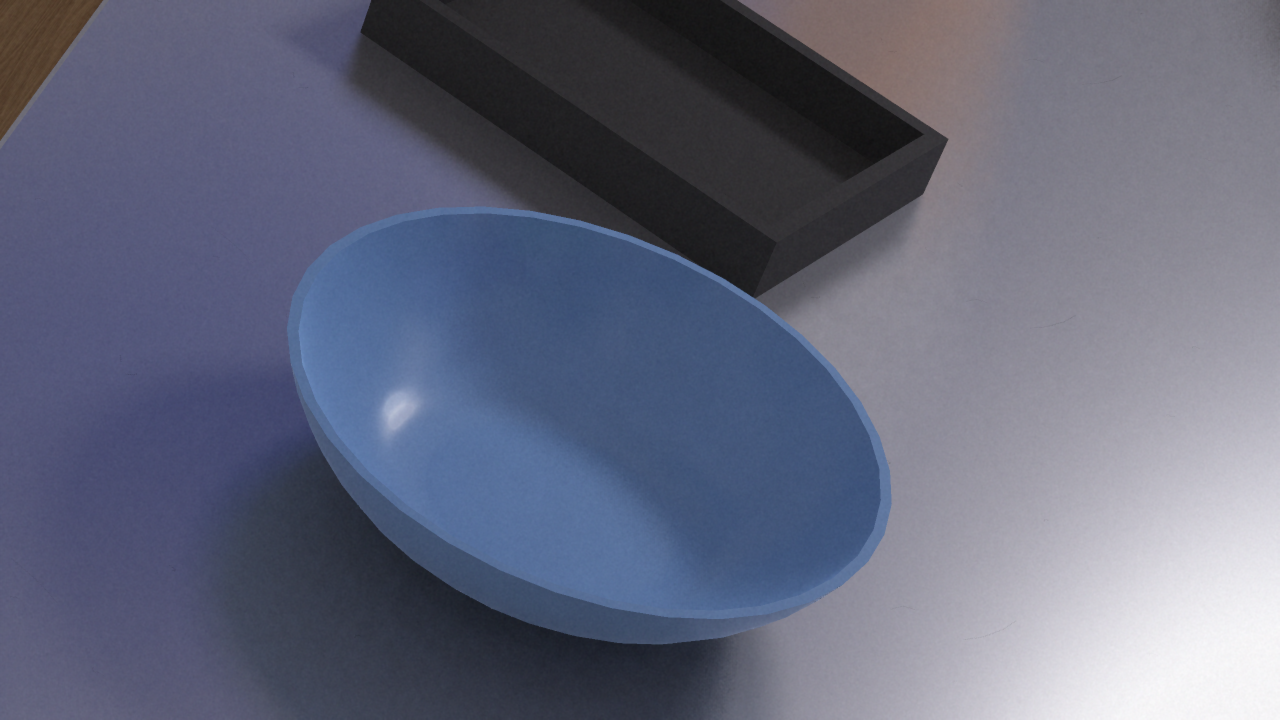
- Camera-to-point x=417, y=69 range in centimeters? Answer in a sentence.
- Its depth is about 111.3 cm.
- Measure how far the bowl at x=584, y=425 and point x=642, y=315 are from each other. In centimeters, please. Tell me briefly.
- Looks like 3.5 cm.
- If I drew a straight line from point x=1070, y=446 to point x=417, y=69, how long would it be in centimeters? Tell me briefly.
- Estimated: 22.6 cm.
